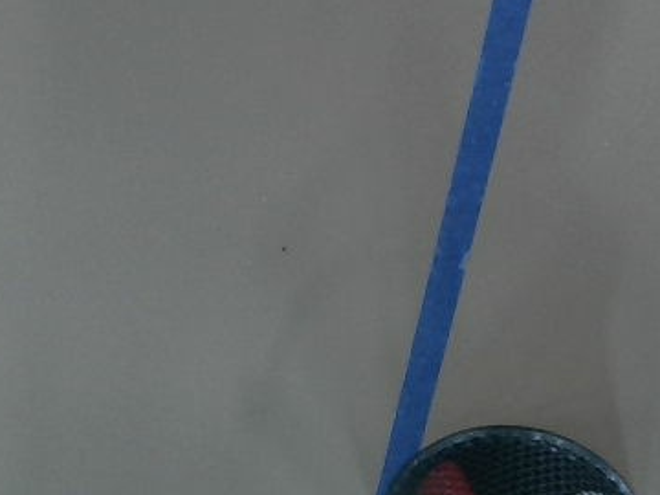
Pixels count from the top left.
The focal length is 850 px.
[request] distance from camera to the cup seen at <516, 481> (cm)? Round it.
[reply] Depth: 24 cm.
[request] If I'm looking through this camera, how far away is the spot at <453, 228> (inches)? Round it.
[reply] Looks like 9 in.
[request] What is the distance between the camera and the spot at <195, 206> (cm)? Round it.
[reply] Roughly 25 cm.
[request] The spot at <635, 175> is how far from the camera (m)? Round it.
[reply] About 0.22 m.
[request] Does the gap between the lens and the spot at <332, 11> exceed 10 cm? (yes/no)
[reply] Yes
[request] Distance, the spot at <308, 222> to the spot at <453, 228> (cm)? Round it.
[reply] Just about 4 cm.
